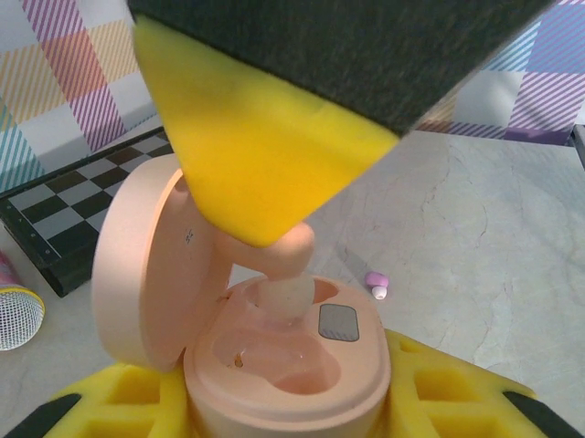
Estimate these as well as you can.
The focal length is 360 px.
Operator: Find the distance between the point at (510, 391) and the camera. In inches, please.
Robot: It's 2.4 inches away.
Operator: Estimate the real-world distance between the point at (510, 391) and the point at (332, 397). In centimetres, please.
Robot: The distance is about 3.1 centimetres.
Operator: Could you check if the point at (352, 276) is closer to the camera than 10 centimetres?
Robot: No
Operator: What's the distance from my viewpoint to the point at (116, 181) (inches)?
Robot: Looks like 17.1 inches.
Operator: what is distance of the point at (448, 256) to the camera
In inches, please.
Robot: 13.9 inches.
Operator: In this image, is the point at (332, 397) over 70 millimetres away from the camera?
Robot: No
